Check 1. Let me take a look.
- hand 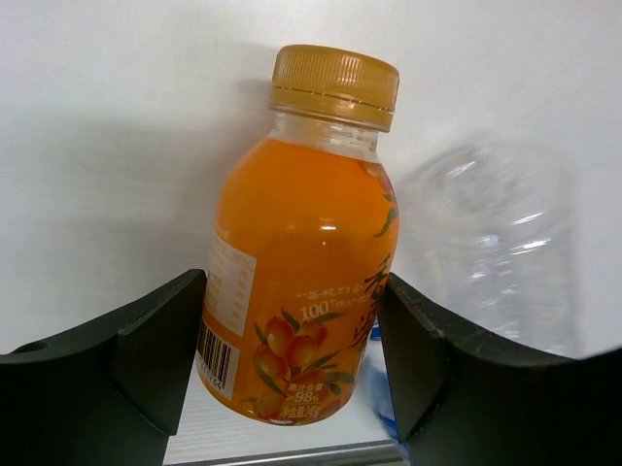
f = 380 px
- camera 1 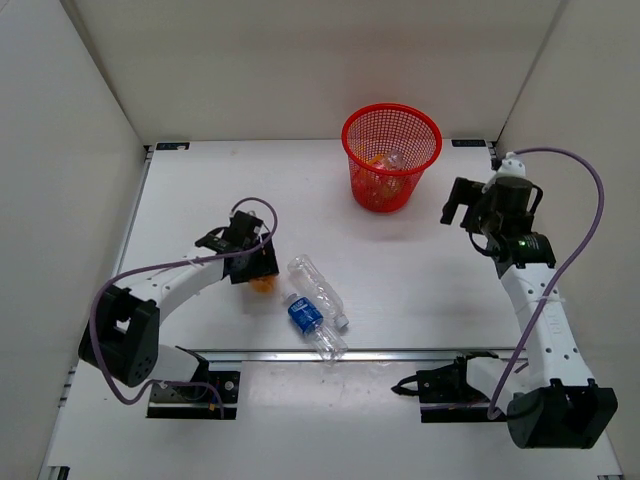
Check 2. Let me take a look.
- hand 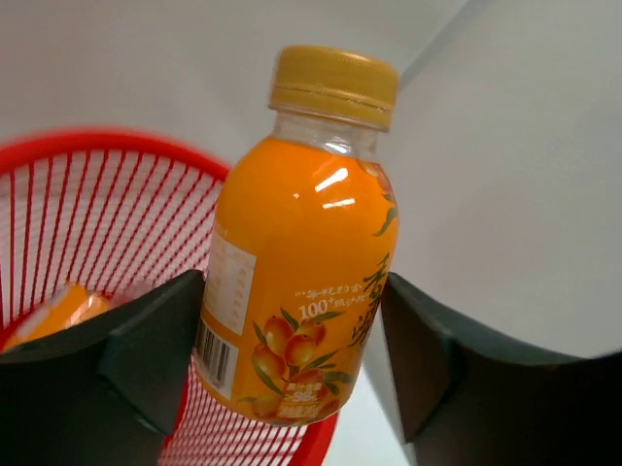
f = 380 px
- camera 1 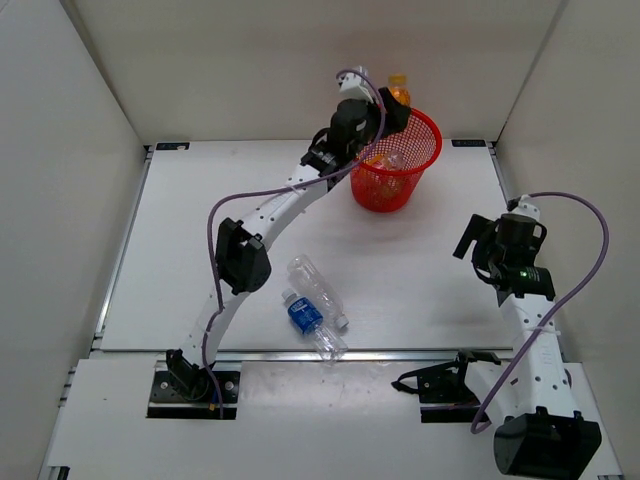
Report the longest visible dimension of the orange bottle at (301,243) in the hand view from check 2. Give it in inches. 4.7 inches
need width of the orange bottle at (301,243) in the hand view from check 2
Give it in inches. 2.4 inches
